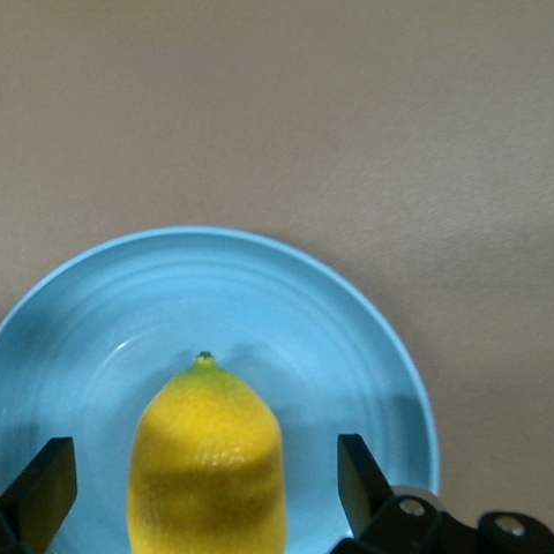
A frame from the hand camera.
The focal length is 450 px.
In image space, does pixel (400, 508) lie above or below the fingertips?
Pixel (400, 508) appears below the fingertips in the image.
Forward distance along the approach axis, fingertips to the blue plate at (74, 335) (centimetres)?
About 3.7 cm, forward only.
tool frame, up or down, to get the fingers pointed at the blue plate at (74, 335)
Shift up.
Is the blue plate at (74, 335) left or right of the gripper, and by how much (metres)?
0.060 m left, roughly.
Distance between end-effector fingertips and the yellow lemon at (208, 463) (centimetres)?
Around 1.6 cm to the yellow lemon at (208, 463).
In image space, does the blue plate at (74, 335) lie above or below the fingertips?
In the image, the blue plate at (74, 335) is above the fingertips.
